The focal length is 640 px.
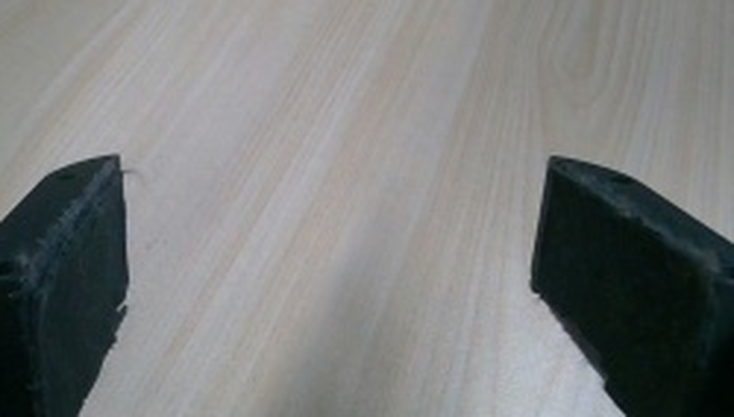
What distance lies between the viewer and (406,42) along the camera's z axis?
22.8cm

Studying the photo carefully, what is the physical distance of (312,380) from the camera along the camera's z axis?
0.157 metres

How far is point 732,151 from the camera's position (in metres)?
0.224

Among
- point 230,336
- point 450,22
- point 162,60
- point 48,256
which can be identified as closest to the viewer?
point 48,256

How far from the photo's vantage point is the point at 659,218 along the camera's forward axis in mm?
87

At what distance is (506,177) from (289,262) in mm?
73

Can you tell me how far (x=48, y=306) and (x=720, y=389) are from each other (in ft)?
0.248

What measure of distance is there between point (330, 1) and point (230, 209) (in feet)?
0.325

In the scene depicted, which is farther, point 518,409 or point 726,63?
point 726,63

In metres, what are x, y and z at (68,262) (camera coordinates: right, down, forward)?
(-0.036, 0.007, 0.074)

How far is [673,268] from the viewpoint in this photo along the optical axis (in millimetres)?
80

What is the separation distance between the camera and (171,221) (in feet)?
0.568

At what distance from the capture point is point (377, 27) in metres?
0.230

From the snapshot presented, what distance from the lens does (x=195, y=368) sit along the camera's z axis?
153mm

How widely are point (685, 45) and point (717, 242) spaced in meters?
0.197

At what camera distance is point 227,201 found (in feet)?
0.590

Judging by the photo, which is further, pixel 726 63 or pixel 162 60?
pixel 726 63

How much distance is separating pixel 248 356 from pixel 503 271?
74mm

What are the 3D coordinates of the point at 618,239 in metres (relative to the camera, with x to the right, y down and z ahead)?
(0.033, 0.004, 0.090)

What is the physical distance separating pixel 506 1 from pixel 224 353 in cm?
17.3

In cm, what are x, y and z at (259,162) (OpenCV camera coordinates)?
(-3.3, -1.4, 18.9)

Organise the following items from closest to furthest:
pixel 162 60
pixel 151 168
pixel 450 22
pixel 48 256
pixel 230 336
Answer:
pixel 48 256
pixel 230 336
pixel 151 168
pixel 162 60
pixel 450 22

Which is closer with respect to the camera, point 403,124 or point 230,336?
point 230,336
